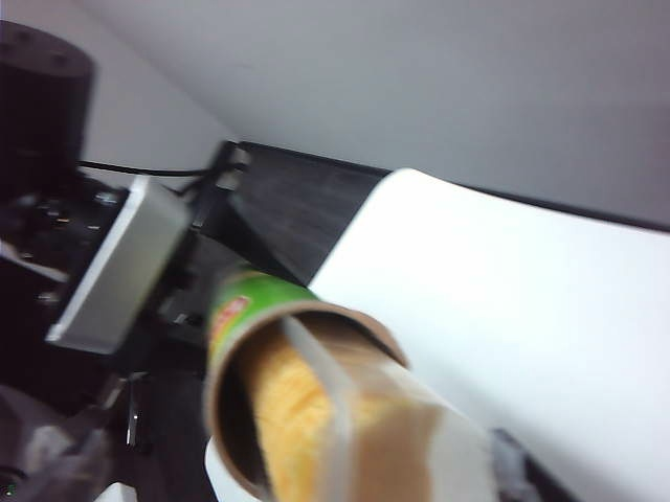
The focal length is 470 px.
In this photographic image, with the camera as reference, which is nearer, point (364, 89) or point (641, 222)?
point (641, 222)

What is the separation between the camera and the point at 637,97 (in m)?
0.749

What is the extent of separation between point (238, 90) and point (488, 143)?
1.212 metres

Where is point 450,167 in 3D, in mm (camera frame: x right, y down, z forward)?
(324, -241, 1406)

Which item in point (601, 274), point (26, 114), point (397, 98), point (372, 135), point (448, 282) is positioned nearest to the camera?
point (26, 114)

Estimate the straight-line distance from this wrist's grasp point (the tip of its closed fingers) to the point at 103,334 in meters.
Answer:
0.125

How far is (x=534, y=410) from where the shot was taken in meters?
0.352

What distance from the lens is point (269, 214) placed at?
2268 mm

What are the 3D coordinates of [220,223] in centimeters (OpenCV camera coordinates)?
(-6.8, -1.5, 26.8)

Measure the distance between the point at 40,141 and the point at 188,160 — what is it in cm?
251.3

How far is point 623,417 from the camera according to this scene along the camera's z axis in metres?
0.310

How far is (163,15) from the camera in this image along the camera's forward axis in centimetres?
167.9

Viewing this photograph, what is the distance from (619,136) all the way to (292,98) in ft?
3.685

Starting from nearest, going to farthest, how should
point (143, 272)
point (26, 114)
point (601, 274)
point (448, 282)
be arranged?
point (143, 272), point (26, 114), point (601, 274), point (448, 282)

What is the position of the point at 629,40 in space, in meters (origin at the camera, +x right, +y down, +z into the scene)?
(0.400, -0.290, 0.660)

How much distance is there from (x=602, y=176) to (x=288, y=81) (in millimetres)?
1002

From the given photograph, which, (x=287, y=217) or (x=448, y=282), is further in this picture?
(x=287, y=217)

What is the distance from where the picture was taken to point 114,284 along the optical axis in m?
0.187

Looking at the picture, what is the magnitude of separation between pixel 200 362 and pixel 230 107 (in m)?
2.187

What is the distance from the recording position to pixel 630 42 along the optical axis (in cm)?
66.3

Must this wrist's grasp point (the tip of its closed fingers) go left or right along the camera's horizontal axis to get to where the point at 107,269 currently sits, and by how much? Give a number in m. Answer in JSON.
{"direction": "left", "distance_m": 0.081}

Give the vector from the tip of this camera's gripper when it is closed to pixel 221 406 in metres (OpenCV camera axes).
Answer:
(-0.032, 0.017, 0.069)

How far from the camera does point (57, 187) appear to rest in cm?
26.5

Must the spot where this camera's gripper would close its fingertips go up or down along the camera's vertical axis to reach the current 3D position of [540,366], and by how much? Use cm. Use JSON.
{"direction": "down", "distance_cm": 5.3}

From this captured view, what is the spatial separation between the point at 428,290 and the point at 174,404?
2.074 m

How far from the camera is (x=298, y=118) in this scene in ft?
6.127

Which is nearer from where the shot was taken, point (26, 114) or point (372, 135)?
point (26, 114)
